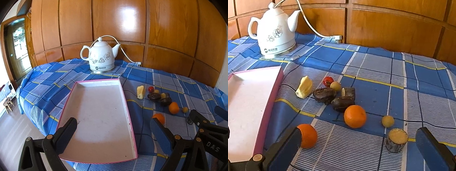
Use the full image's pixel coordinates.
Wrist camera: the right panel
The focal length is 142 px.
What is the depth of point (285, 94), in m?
0.28
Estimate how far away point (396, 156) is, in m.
0.21
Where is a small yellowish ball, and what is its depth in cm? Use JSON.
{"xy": [388, 121], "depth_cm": 25.1}
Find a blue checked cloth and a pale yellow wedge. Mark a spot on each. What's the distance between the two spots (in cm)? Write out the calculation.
Blue checked cloth: at (441, 91), depth: about 36.0 cm
Pale yellow wedge: at (304, 87), depth: about 28.7 cm
Difference across the image: about 35.8 cm
Depth difference = 36.0 - 28.7 = 7.3 cm
Straight-line distance = sqrt(difference across the image^2 + depth difference^2) = sqrt(35.8^2 + 7.3^2) = 36.5 cm
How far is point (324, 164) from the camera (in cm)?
18.7
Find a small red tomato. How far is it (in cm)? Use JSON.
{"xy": [328, 81], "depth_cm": 32.4}
